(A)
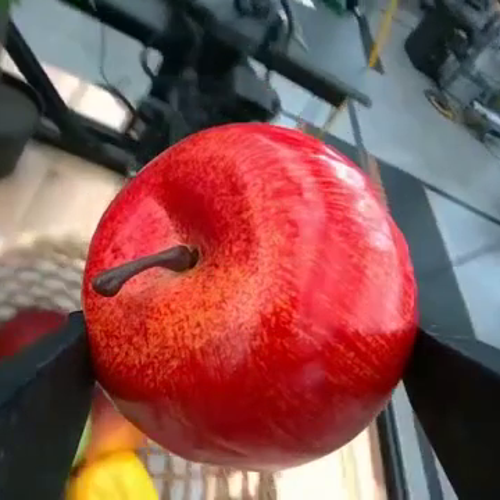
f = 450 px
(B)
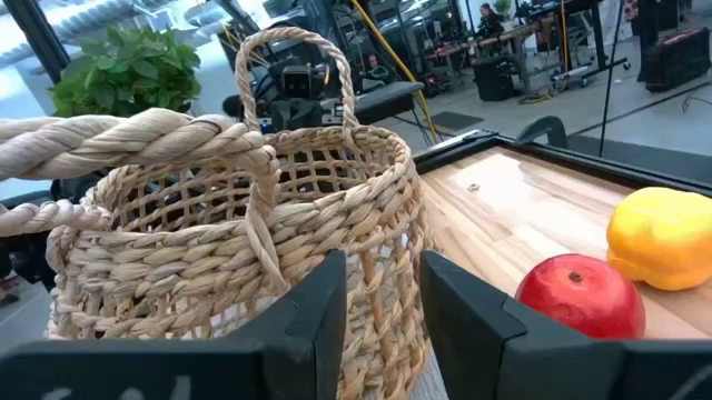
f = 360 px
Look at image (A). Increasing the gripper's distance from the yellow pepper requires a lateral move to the right.
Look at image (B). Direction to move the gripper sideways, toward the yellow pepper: right.
